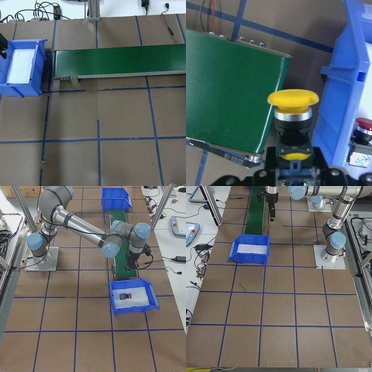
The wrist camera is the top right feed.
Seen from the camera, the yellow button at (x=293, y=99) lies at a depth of 0.138 meters.
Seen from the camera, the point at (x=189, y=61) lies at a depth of 0.246 meters.
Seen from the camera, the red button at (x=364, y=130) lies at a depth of 0.289 meters.
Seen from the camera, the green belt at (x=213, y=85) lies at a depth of 0.254 meters.
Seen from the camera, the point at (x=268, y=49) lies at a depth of 0.248 meters.
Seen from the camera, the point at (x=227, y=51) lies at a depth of 0.245 meters.
